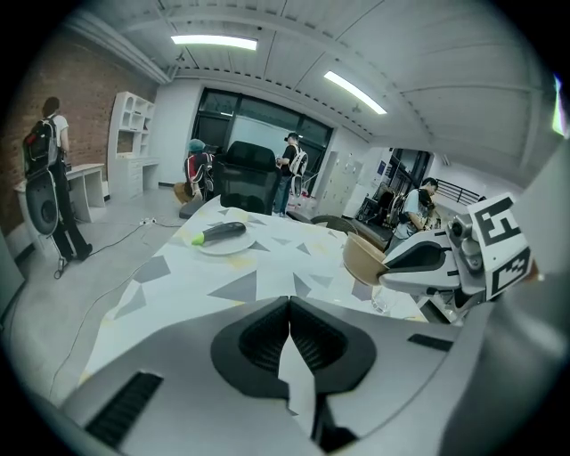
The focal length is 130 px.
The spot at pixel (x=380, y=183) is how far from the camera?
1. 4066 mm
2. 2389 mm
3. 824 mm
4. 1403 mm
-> 1
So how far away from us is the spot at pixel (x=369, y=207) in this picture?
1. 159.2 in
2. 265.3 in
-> 1
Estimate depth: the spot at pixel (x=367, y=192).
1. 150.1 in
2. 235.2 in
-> 1
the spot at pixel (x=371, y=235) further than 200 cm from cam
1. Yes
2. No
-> 1
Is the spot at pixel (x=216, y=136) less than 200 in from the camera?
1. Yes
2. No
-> 1
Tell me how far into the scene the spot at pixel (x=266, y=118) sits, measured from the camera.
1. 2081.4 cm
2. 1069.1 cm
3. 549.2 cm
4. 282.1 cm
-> 4
